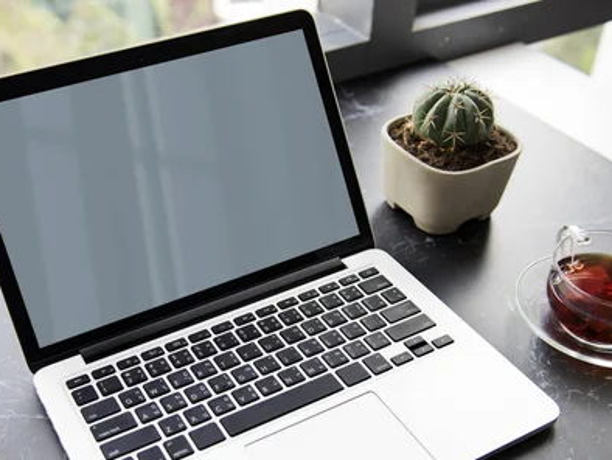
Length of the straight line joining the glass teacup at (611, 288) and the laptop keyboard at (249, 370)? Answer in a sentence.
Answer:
Taking depth into account, the glass teacup at (611, 288) and the laptop keyboard at (249, 370) are 29 cm apart.
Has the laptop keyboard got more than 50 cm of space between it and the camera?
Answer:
yep
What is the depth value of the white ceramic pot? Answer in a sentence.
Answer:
The depth at the white ceramic pot is 98 cm.
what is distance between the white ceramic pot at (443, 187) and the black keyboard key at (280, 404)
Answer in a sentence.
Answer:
The vector from the white ceramic pot at (443, 187) to the black keyboard key at (280, 404) has a length of 25 cm.
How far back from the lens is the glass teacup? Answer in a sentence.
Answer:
From where the picture was taken, the glass teacup is about 93 cm away.
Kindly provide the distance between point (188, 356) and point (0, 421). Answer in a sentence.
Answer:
Point (0, 421) lies at a distance from point (188, 356) of about 14 cm.
